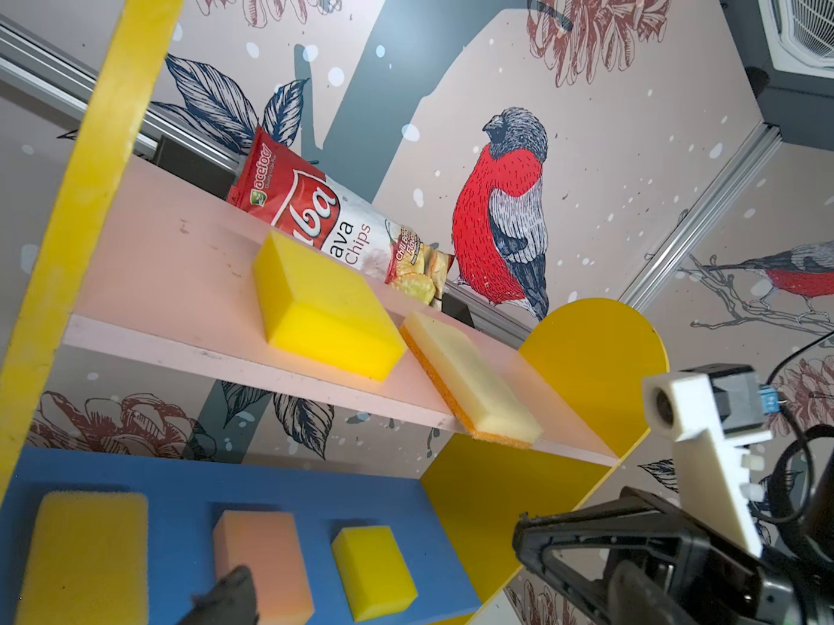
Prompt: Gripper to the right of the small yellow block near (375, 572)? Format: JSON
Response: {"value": true}

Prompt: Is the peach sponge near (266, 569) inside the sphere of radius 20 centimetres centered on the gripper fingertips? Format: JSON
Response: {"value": false}

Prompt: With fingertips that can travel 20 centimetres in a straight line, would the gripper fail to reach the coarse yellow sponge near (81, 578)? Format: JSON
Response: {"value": true}

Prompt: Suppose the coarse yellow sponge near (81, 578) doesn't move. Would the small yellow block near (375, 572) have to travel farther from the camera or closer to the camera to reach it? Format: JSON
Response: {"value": "closer"}

